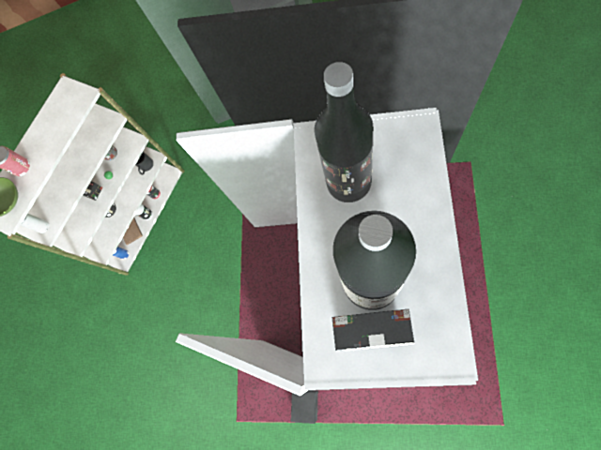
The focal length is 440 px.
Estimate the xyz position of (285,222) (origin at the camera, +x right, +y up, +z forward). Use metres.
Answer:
(-0.045, 0.007, 1.355)

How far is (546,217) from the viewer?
2112 millimetres

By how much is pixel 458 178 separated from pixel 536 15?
168.9cm

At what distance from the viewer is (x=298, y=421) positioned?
1149mm

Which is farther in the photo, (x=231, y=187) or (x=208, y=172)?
(x=231, y=187)

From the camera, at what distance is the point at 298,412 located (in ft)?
3.789

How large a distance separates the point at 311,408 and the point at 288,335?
0.214 m

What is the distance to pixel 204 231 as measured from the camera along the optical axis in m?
2.344

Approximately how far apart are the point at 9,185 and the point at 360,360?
1539mm

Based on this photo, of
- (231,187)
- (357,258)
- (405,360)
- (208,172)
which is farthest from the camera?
(231,187)

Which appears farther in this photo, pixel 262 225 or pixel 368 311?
pixel 262 225

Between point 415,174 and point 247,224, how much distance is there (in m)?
0.762

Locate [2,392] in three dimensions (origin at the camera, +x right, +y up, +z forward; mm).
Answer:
(-1535, -863, 2258)

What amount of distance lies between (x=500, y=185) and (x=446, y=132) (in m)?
0.888

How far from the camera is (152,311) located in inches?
89.05

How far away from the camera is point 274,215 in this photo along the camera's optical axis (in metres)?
1.277

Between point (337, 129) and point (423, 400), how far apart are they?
0.930m

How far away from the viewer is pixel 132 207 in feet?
7.232

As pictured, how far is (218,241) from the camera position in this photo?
2.316m

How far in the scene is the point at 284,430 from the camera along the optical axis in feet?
6.618

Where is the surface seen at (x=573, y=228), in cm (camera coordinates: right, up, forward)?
(129.4, -1.6, 208.0)

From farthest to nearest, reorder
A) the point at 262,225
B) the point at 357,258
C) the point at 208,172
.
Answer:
the point at 262,225
the point at 208,172
the point at 357,258
